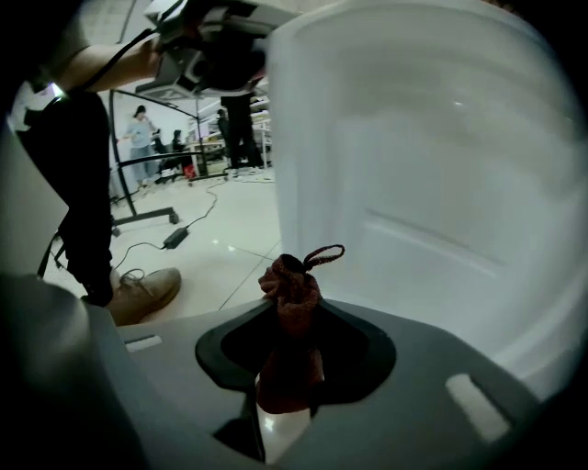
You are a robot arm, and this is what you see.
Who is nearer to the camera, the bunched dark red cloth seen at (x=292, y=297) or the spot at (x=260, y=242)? bunched dark red cloth seen at (x=292, y=297)
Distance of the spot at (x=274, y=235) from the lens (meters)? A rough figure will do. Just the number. 0.51
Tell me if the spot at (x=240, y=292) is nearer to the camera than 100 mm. No.
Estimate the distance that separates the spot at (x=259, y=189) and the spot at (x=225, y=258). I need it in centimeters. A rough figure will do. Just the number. 80
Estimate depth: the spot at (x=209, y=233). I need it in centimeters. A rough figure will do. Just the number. 52
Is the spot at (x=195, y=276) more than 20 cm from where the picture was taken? Yes.
